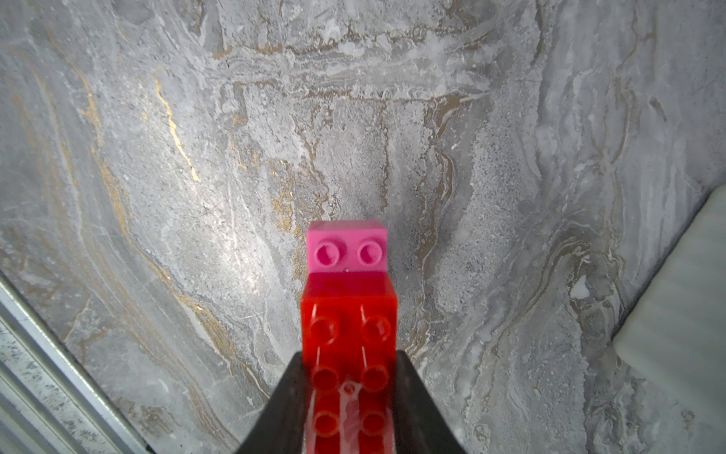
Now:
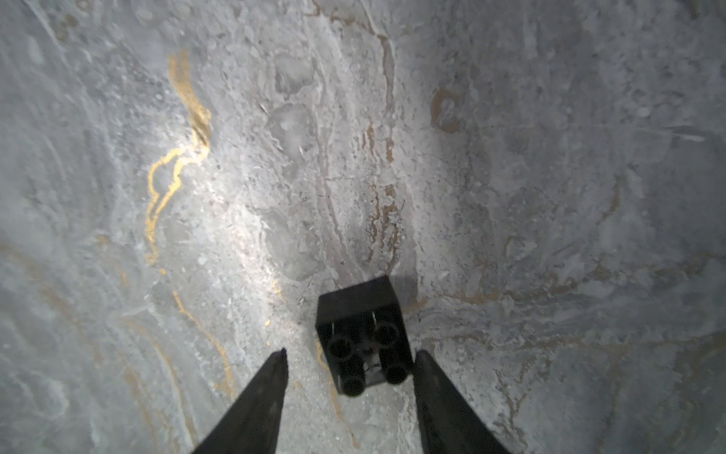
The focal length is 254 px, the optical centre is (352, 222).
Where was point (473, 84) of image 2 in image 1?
out of view
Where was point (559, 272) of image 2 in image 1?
[322, 32]
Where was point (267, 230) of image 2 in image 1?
out of view
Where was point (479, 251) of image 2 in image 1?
[260, 11]
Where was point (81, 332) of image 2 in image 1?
out of view
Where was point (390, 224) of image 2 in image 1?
out of view
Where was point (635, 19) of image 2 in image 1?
out of view
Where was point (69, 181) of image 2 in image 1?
out of view
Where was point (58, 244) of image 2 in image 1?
out of view
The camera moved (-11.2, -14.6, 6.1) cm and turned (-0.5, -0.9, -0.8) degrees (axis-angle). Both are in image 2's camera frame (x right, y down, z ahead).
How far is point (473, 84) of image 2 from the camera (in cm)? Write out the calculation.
In image 1: out of view, so can't triangulate
Depth by eye ≈ 9.3 cm
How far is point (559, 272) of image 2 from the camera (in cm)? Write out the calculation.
In image 1: (322, 32)
Lens distortion: small, but non-square pixels can throw off triangulation
Depth by eye ≈ 11.7 cm
